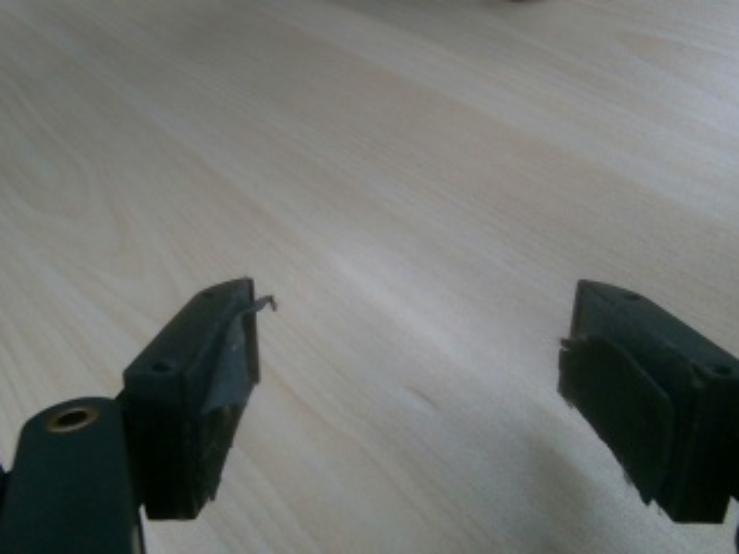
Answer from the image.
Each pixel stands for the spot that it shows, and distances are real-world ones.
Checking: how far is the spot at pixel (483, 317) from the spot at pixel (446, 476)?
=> Around 4.6 centimeters.
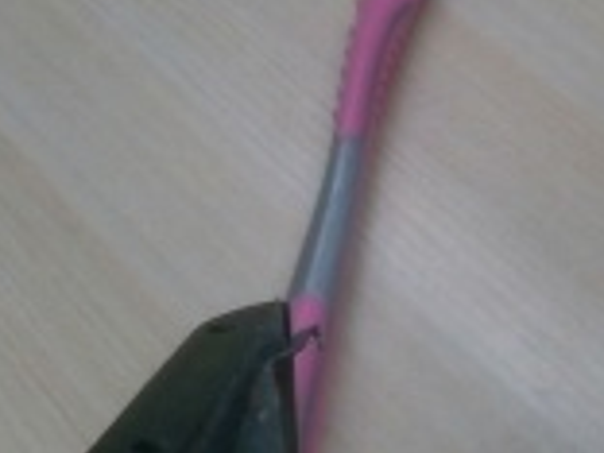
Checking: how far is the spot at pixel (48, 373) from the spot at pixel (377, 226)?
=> Around 6.3 centimeters.
